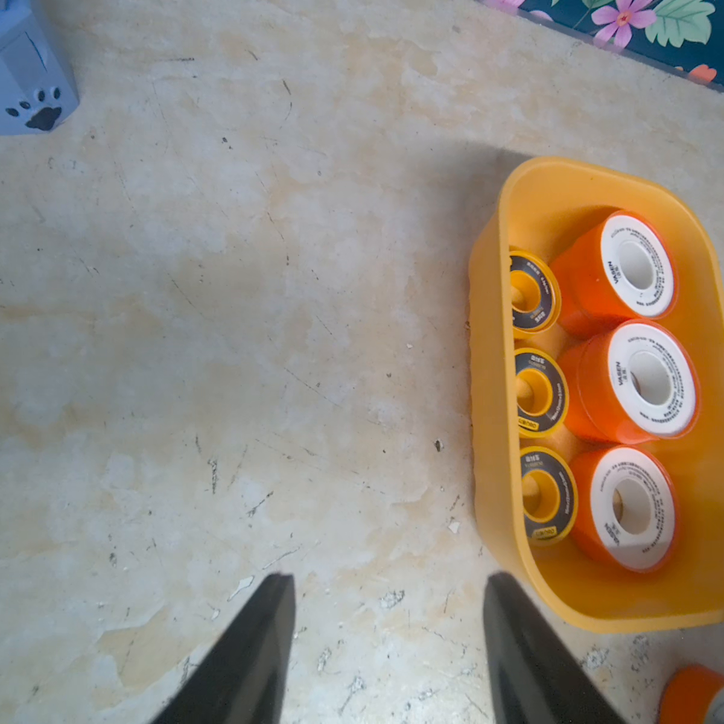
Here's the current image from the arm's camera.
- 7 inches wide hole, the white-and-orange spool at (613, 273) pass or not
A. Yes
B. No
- A.
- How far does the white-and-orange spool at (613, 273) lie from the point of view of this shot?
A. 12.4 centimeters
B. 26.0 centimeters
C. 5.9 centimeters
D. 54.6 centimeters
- B.
